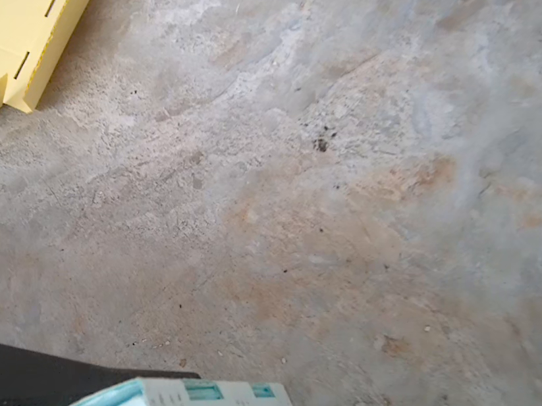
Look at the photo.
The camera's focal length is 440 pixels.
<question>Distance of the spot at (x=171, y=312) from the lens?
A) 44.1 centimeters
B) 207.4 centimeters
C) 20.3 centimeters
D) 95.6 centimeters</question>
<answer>C</answer>
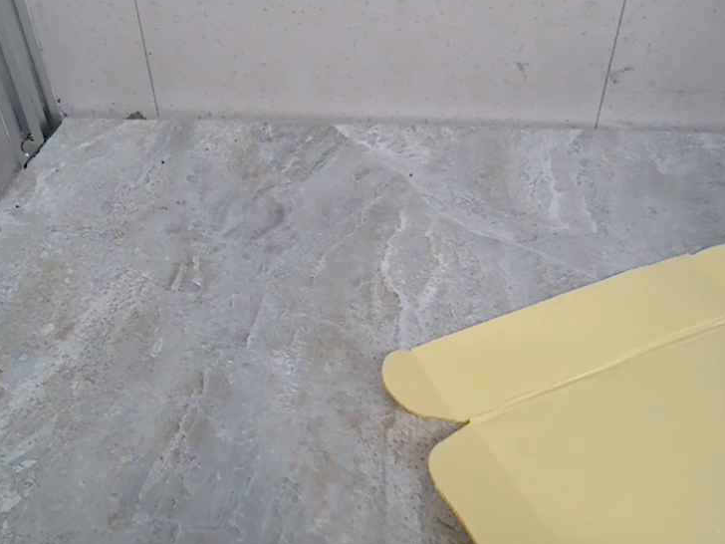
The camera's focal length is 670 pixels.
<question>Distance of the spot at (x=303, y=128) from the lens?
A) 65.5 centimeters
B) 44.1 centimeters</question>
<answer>B</answer>
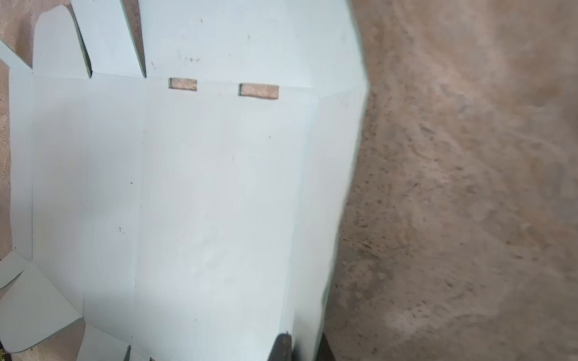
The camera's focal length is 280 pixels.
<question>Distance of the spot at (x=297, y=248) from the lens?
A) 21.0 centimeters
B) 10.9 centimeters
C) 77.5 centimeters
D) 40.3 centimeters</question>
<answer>B</answer>
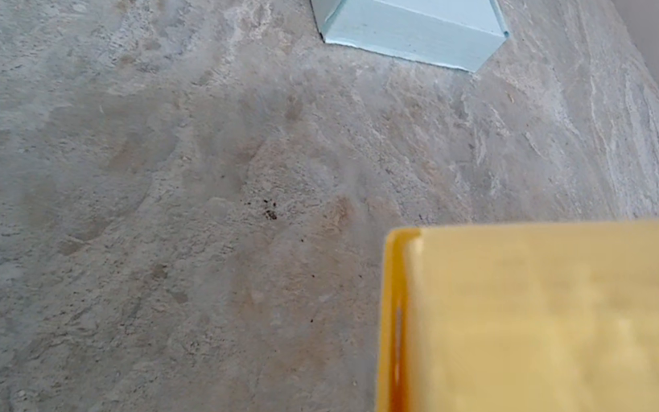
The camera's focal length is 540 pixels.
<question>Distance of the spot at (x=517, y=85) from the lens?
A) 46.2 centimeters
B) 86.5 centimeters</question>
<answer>A</answer>
